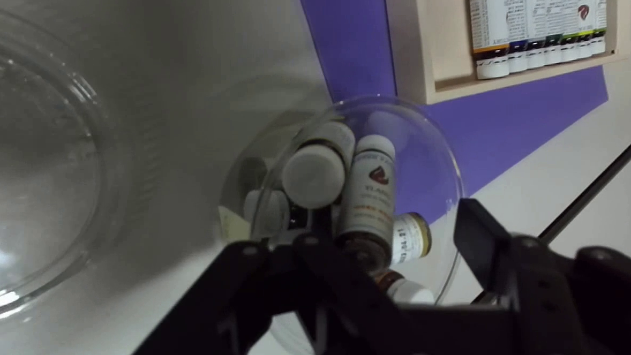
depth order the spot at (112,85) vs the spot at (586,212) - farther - The spot at (586,212).
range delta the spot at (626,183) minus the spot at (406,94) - 0.218 meters.
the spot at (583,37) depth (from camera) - 0.330 meters.
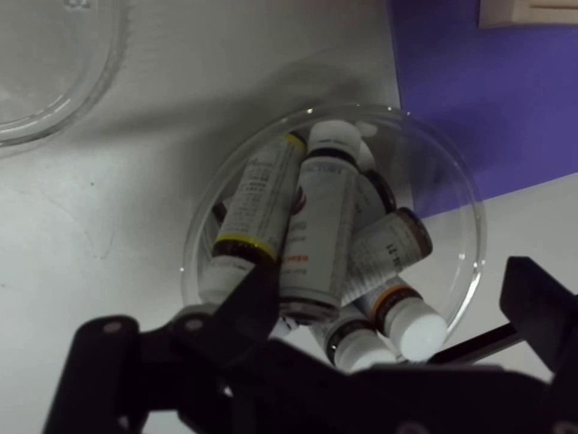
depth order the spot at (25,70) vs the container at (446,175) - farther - The container at (446,175).
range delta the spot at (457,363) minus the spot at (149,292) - 0.068 meters.
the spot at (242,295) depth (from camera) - 0.125 meters.
